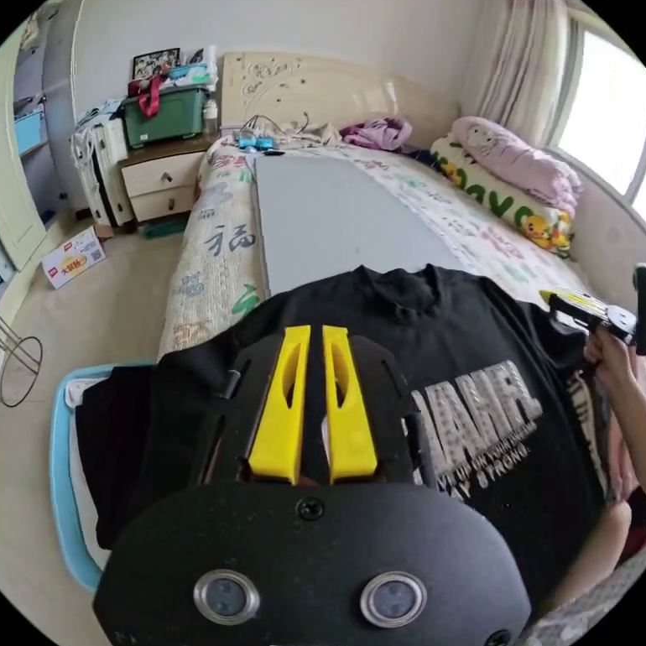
grey board visible ... Yes.
